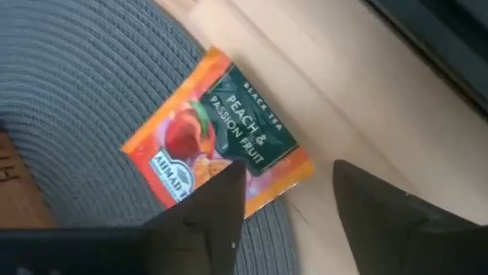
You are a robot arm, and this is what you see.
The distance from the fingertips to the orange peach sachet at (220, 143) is 1.4in.
